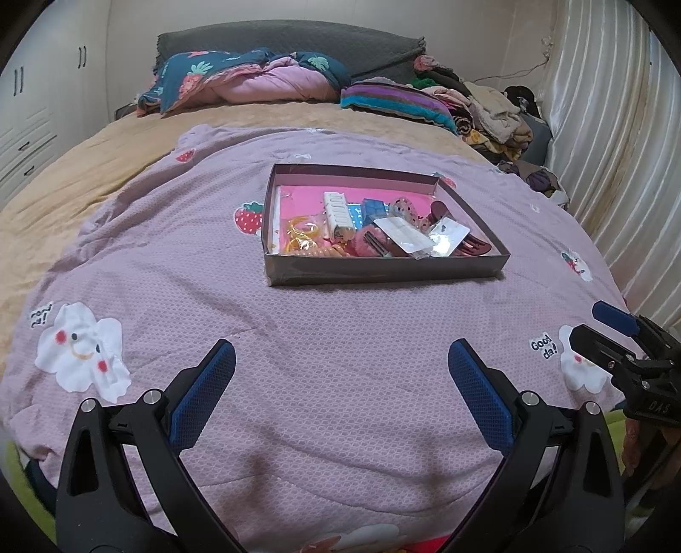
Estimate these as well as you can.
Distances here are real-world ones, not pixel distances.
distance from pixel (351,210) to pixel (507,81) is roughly 7.9 ft
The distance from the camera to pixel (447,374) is 0.7 ft.
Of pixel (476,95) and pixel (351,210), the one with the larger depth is pixel (476,95).
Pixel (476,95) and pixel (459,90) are 0.5 ft apart.
